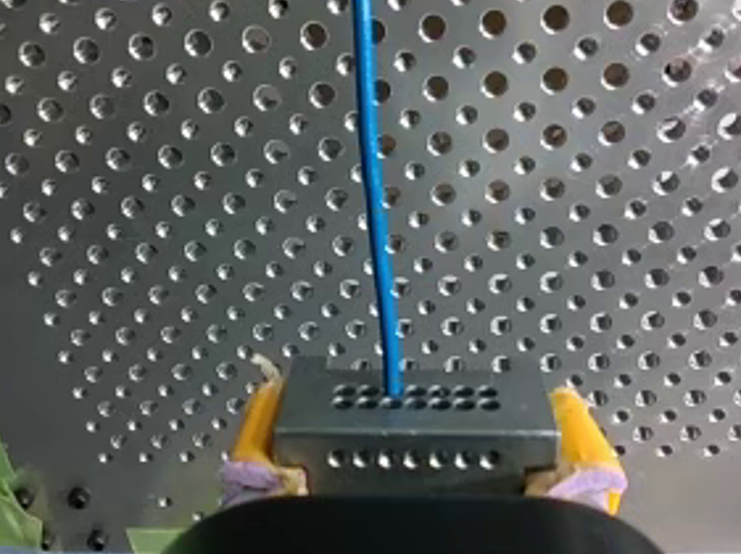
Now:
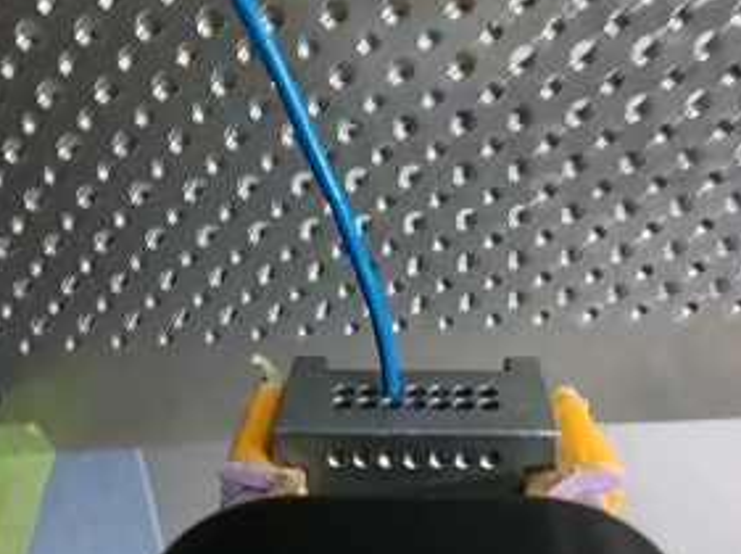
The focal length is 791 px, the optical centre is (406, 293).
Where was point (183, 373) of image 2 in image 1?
hidden
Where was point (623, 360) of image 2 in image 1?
out of view
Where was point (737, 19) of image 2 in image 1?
out of view
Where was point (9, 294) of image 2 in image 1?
hidden
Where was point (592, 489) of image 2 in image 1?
on the gripper
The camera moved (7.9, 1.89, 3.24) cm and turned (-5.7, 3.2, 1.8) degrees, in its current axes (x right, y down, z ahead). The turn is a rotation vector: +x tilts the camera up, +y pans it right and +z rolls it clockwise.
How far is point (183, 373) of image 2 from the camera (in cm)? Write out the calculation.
Match in image 1: hidden, so can't triangulate
Depth by eye ≈ 35.2 cm
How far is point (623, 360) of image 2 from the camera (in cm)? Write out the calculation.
Match in image 1: out of view, so can't triangulate
Depth by eye ≈ 34.6 cm
